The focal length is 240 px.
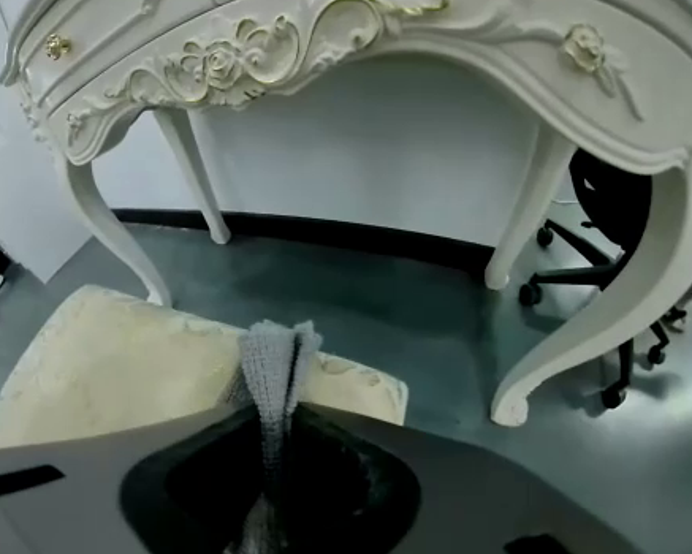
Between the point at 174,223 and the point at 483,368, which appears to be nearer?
the point at 483,368

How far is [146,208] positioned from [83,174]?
77.2 cm

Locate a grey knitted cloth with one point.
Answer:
(274,360)

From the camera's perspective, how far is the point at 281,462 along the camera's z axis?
9.1 cm

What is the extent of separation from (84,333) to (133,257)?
460 mm

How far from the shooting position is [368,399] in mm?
120

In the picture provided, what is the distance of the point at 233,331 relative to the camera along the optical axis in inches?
5.56

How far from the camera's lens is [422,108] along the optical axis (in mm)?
484

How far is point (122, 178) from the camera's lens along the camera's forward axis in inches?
30.30

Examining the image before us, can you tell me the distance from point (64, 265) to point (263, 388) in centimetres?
165.0

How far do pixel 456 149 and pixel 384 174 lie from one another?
190 millimetres

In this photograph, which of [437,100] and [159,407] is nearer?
[159,407]

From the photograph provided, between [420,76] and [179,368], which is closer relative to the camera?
[179,368]

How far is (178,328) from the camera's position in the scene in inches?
5.25

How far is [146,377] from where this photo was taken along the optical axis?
107mm

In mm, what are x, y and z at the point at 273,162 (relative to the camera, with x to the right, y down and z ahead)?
(-202, -344, 647)

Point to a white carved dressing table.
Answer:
(414,18)

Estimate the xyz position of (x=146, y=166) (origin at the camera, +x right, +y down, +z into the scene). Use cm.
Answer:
(-78.9, -47.4, 71.3)

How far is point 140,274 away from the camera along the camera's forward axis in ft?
1.597
